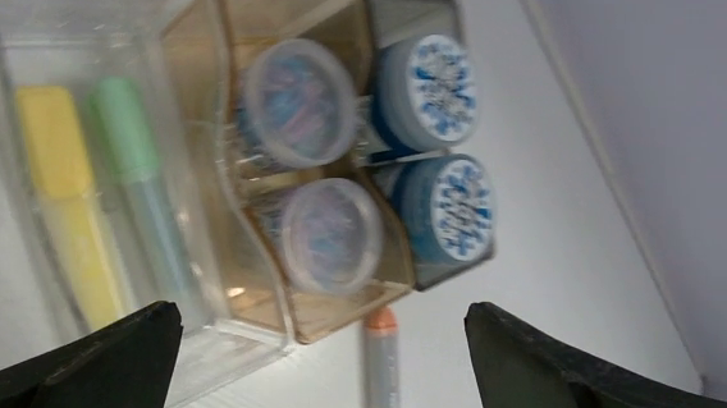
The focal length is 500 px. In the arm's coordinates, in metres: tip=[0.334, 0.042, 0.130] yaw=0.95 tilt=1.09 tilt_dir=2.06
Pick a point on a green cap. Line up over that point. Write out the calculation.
Green cap: at (114, 101)
Where the gripper would land: (164, 297)
Error right in the image ≈ -0.029 m
Error up in the image ≈ 0.086 m
Image right, in the arm's axes = (cos(yaw), sin(yaw)) = (cos(0.95), sin(0.95)) = (0.582, 0.813)
Image up, in the arm's axes = (-sin(yaw), cos(yaw)) = (-0.813, 0.582)
Move = error right · image right + error up · image up = -0.029 · (0.582, 0.813) + 0.086 · (-0.813, 0.582) = (-0.087, 0.026) m
Target = tip + move = (0.334, 0.042) + (-0.087, 0.026) = (0.247, 0.068) m
Length of the move = √((-0.087)² + 0.026²) = 0.091 m
Lined up to begin with (within 0.02 m)? 0.091 ≥ 0.02, so no
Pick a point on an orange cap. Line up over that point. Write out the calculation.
Orange cap: at (382, 322)
Where the gripper would land: (164, 297)
Error right in the image ≈ 0.141 m
Error up in the image ≈ -0.022 m
Image right, in the arm's axes = (cos(yaw), sin(yaw)) = (cos(0.95), sin(0.95)) = (0.582, 0.813)
Image up, in the arm's axes = (-sin(yaw), cos(yaw)) = (-0.813, 0.582)
Move = error right · image right + error up · image up = 0.141 · (0.582, 0.813) + (-0.022) · (-0.813, 0.582) = (0.100, 0.102) m
Target = tip + move = (0.334, 0.042) + (0.100, 0.102) = (0.434, 0.144) m
Length of the move = √(0.100² + 0.102²) = 0.143 m
Lined up to begin with (within 0.02 m)? 0.143 ≥ 0.02, so no
